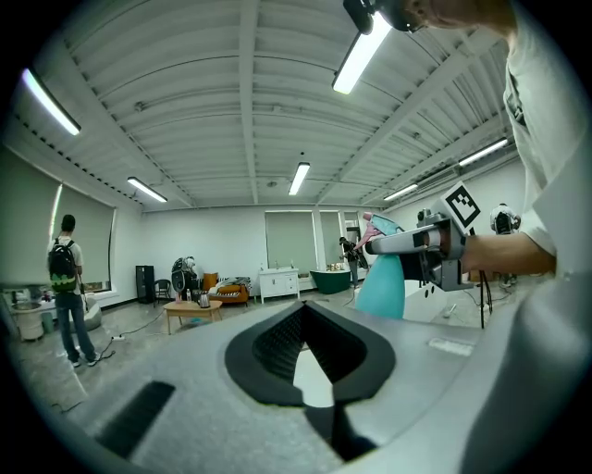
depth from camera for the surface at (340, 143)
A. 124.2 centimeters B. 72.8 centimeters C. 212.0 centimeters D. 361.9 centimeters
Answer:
C. 212.0 centimeters
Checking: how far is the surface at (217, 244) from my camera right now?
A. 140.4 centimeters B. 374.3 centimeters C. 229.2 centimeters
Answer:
B. 374.3 centimeters
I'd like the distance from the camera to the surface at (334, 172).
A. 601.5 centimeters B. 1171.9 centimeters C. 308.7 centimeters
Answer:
C. 308.7 centimeters
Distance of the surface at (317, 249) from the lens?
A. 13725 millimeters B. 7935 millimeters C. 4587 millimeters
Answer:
C. 4587 millimeters
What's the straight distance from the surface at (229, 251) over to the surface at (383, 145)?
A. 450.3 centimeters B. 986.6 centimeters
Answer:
A. 450.3 centimeters
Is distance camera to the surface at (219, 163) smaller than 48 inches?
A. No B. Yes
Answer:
A. No
